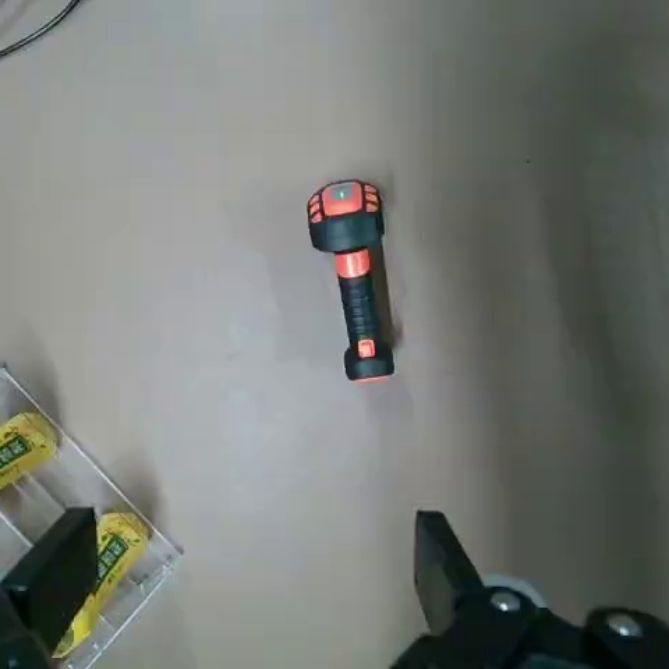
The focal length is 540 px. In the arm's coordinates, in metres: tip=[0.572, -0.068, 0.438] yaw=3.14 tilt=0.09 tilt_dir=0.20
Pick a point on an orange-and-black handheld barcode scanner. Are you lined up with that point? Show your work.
Orange-and-black handheld barcode scanner: pixel (346, 222)
Where the gripper would land: (321, 330)
Gap right in the picture ≈ 0.026 m
Gap up in the picture ≈ 0.110 m
Picture right, in the arm's axes = (cos(yaw), sin(yaw)) = (cos(3.14), sin(3.14)) = (-1.000, 0.002)
Picture up, in the arm's axes = (-sin(yaw), cos(yaw)) = (-0.002, -1.000)
Move = gap right · picture right + gap up · picture up = 0.026 · (-1.000, 0.002) + 0.110 · (-0.002, -1.000) = (-0.026, -0.110) m
Goal = tip + move = (0.572, -0.068) + (-0.026, -0.110) = (0.546, -0.178) m
Distance to move = √((-0.026)² + (-0.110)²) = 0.113 m
Lined up (within 0.02 m)? 0.113 ≥ 0.02, so no
